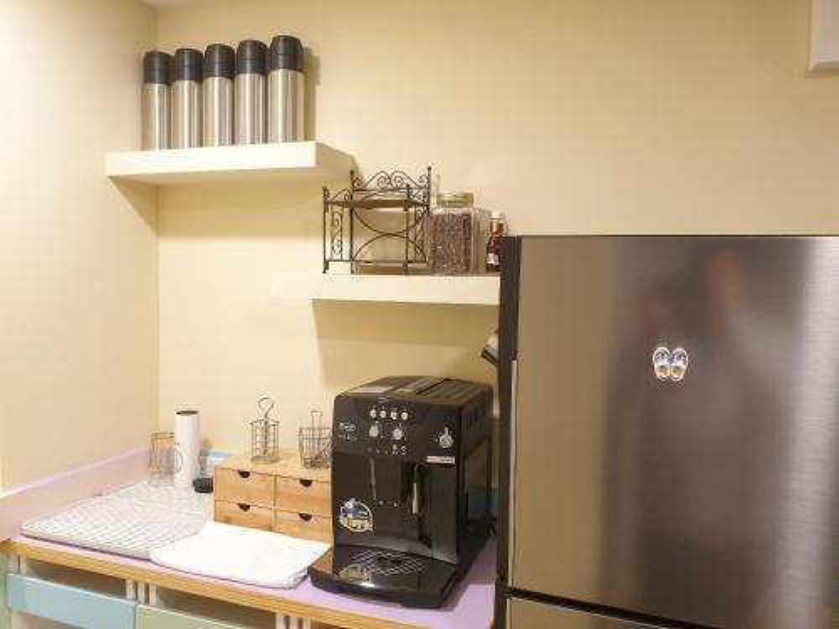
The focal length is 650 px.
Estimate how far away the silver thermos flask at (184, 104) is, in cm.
199.6
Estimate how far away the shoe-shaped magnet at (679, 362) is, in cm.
104.5
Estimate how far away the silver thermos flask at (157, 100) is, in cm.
201.6
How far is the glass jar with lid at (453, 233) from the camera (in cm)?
169.2
